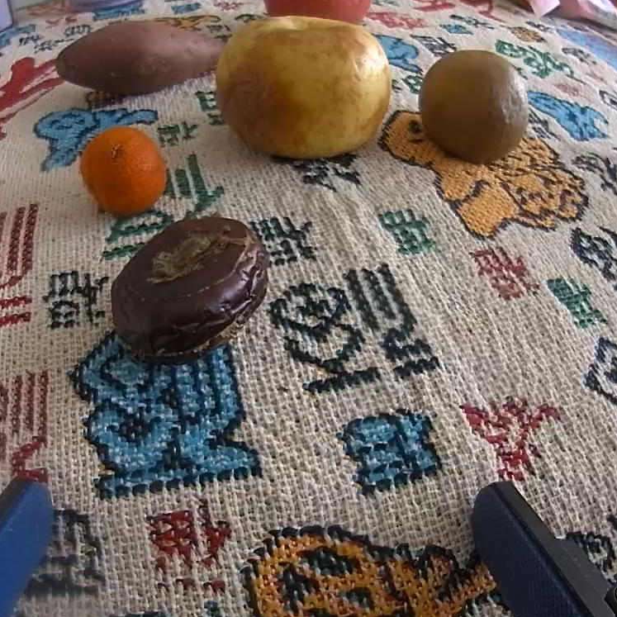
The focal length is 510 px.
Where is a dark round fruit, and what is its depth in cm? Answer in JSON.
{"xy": [182, 296], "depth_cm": 11.6}
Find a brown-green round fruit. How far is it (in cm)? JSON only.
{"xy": [472, 94], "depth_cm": 16.7}
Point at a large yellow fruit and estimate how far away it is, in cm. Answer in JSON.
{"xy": [302, 87], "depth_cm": 15.4}
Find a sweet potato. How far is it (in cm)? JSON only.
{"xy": [123, 57], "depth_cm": 20.4}
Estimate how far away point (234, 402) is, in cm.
12.7
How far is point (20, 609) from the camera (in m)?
0.095
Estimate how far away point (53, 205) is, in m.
0.176
